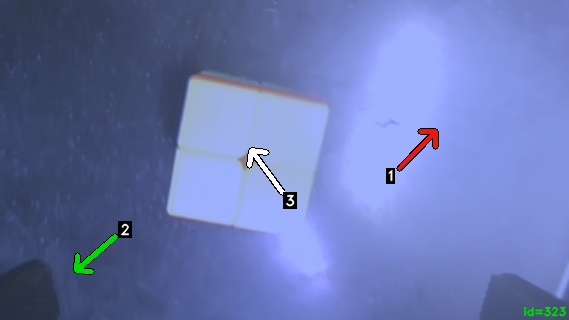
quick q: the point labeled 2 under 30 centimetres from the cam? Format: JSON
{"estimate": true}

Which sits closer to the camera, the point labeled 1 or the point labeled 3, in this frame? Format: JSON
{"estimate": "point labeled 3"}

